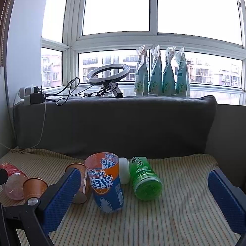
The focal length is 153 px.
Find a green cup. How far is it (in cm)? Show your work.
Location: (145, 179)
Edges: (131, 181), (157, 175)
Size in the image = sqrt((157 - 131)**2 + (181 - 175)**2) = 27 px
Real size ~ 6.0 cm
Depth = focal length * real size / size in the image = 153 * 6.0 / 27 = 34.0 cm
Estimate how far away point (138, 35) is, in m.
1.095
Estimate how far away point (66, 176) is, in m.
0.090
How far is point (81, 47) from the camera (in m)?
1.106
